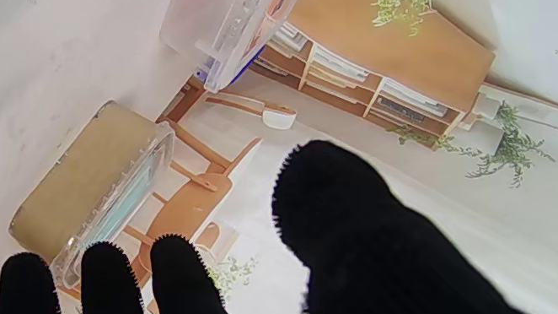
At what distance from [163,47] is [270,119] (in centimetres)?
33.3

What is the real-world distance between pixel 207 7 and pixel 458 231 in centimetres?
50.3

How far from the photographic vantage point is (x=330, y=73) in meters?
0.84

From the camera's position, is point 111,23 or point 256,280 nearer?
point 111,23

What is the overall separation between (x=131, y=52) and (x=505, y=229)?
59.3 centimetres

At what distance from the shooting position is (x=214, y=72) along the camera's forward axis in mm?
406

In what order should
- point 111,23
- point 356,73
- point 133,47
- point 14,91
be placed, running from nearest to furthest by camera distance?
point 14,91, point 111,23, point 133,47, point 356,73

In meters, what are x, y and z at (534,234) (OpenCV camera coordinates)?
(0.349, 0.112, 0.733)

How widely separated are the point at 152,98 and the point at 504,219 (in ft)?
1.75

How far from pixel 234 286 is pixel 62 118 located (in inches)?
14.00

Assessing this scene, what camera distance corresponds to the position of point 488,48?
0.90 metres

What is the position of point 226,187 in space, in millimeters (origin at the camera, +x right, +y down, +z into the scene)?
(-77, 44, 661)

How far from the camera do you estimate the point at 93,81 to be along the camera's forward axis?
330mm

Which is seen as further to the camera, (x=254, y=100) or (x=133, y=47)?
(x=254, y=100)

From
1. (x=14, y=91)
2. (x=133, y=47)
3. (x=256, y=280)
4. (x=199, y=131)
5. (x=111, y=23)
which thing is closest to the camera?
(x=14, y=91)

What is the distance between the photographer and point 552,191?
2.553 ft

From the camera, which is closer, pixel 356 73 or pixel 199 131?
pixel 199 131

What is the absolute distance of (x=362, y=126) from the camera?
787mm

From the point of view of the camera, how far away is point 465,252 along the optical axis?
27.41 inches

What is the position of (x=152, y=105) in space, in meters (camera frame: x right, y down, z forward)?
(-0.146, -0.060, 0.521)

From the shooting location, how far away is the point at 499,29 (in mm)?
908

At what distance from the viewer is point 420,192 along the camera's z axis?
2.415ft

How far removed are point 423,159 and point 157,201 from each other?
1.351ft
